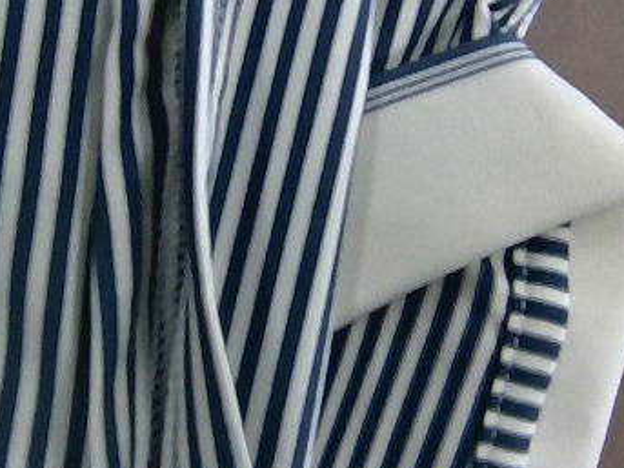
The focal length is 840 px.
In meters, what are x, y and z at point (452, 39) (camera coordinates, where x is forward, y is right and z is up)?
(0.164, 0.027, 0.038)

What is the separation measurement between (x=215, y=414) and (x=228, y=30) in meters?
0.065

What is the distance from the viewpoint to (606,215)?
174 mm

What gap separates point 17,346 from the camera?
139 millimetres

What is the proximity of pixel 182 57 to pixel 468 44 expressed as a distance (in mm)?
56

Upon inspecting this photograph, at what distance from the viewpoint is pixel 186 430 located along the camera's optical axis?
143 millimetres

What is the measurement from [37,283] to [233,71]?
0.163 ft

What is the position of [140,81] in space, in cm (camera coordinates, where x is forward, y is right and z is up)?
(14.0, -2.9, 2.6)

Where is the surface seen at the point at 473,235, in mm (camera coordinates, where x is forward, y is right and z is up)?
(163, 30, 0)

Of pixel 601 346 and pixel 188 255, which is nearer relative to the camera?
pixel 188 255

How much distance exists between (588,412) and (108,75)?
11.6cm

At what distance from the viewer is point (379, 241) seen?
0.159m

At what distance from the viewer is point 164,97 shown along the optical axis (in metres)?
0.141

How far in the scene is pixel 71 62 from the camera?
0.451ft

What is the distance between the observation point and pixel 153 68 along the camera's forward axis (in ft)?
0.461

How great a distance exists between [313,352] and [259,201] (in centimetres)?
2.8

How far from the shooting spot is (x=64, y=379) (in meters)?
0.141

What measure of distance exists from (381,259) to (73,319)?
5.7cm

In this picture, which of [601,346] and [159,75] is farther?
[601,346]

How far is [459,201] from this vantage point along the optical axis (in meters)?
0.162
